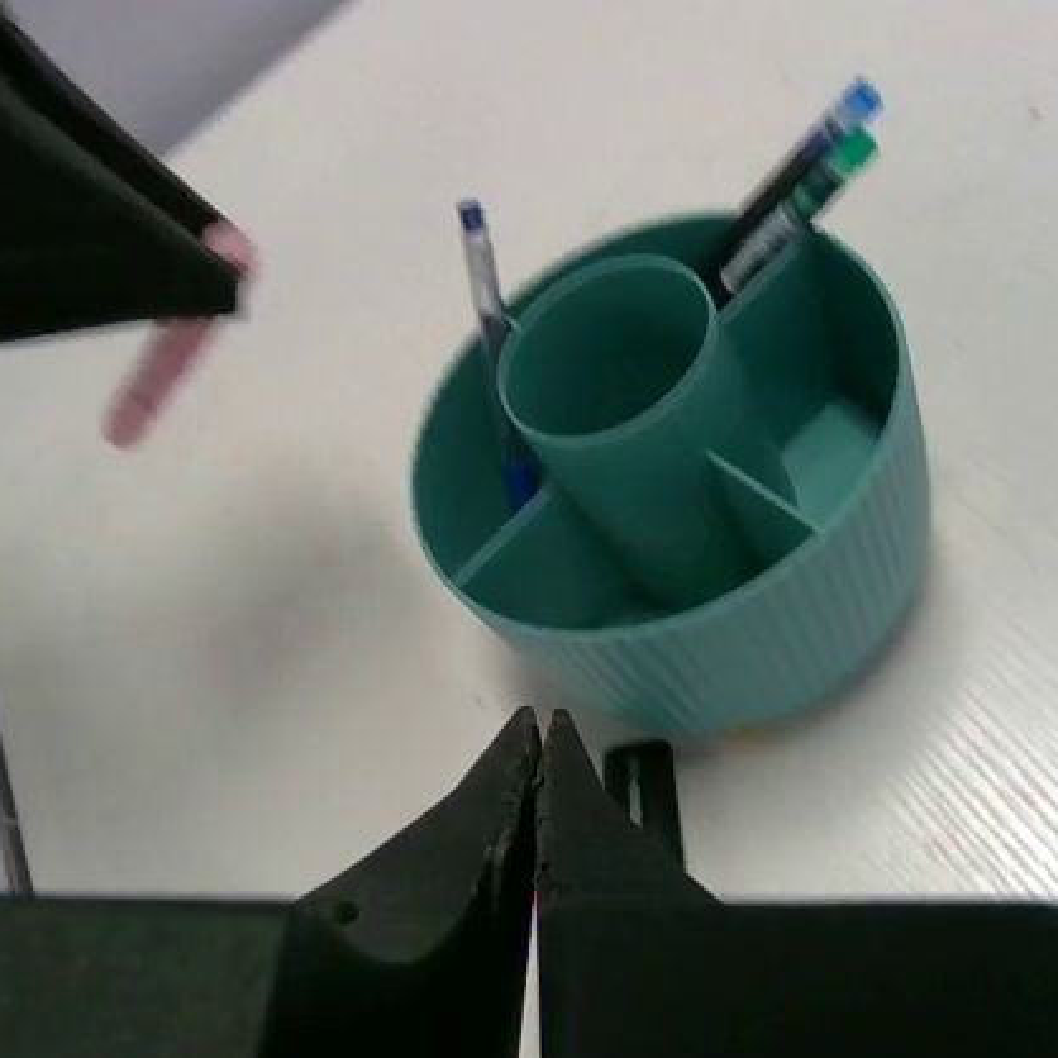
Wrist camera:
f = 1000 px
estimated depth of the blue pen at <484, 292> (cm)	32.3
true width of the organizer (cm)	14.6
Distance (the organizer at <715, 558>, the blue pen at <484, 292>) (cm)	11.7
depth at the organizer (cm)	29.8
